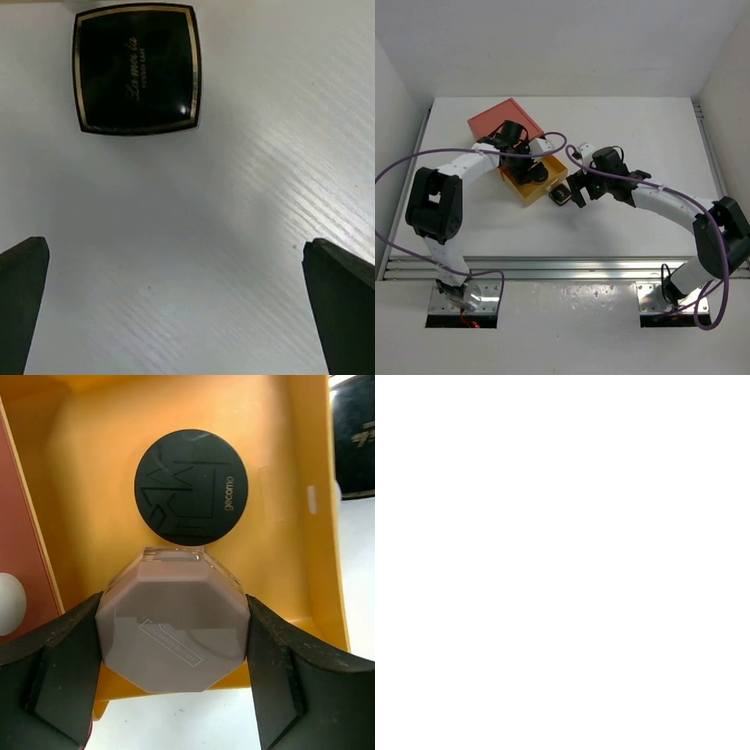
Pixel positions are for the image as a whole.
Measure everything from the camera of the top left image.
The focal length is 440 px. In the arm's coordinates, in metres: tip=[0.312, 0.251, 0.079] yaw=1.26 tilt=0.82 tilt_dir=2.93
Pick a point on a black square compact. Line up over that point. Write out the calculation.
Black square compact: pixel (137, 68)
Spot straight below the gripper: (193, 214)
Gap right in the image ~ -0.027 m
Gap up in the image ~ 0.077 m
Image right, in the arm's axes = (cos(yaw), sin(yaw)) = (cos(1.26), sin(1.26)) = (0.306, 0.952)
Image up, in the arm's axes = (-sin(yaw), cos(yaw)) = (-0.952, 0.306)
Move = gap right * image right + gap up * image up = -0.027 * (0.306, 0.952) + 0.077 * (-0.952, 0.306) = (-0.082, -0.002) m
Target = tip + move = (0.312, 0.251) + (-0.082, -0.002) = (0.230, 0.249) m
Distance to move = sqrt((-0.082)**2 + (-0.002)**2) = 0.082 m
Lined up to begin with (within 0.02 m)? 0.082 >= 0.02, so no
